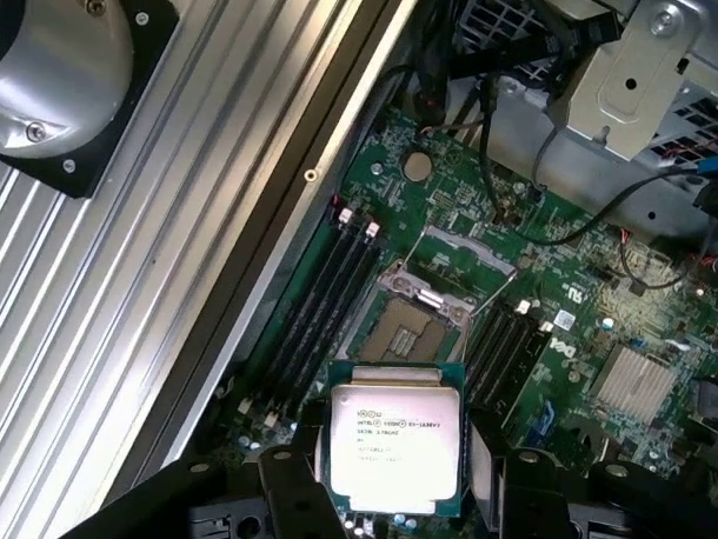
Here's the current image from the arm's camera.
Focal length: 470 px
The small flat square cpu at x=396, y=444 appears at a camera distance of 137 millimeters.
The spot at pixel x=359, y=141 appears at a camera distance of 306 millimeters.
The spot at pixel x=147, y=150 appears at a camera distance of 351 millimeters.
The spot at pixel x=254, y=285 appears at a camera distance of 177 millimeters.
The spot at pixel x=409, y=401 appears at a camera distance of 138 millimeters.
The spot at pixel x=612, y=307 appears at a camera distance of 330 millimeters.
